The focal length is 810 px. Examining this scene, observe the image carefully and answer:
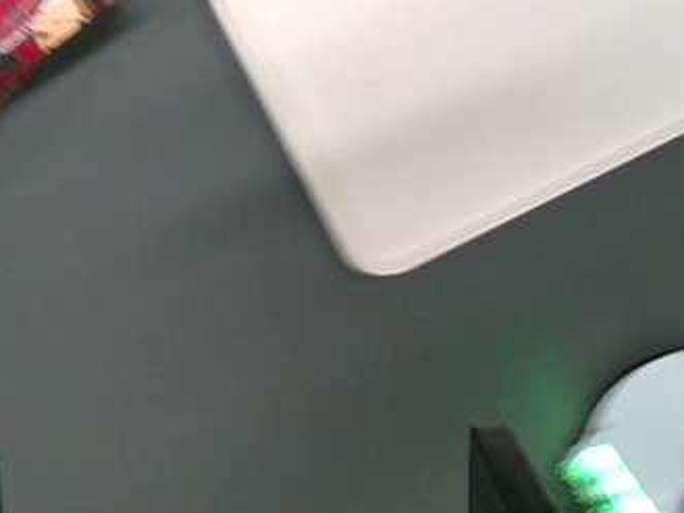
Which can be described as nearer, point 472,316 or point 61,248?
point 61,248

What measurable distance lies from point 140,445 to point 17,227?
198mm

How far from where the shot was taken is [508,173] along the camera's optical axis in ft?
1.91

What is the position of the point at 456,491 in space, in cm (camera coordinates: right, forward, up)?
(9.2, 68.8, -19.0)

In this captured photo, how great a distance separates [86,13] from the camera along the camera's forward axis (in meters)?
0.44

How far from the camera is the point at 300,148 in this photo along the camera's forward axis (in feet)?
1.79

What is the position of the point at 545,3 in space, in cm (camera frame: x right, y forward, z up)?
(13.6, 53.4, 17.0)

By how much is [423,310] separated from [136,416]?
0.758 feet

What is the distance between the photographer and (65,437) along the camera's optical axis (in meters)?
0.61

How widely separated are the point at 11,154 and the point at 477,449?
0.46 m

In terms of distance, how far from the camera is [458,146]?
0.57 metres

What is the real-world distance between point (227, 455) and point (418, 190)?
257mm

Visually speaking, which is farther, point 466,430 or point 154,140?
point 466,430

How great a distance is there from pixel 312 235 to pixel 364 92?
0.11 meters

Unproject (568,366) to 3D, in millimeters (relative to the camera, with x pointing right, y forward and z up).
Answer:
(176, 657, -85)

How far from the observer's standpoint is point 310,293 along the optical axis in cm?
59.6

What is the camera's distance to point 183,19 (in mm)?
503

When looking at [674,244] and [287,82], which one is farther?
[674,244]

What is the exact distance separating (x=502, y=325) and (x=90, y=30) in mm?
370

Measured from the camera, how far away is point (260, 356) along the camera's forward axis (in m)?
0.61

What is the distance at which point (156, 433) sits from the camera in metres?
0.62
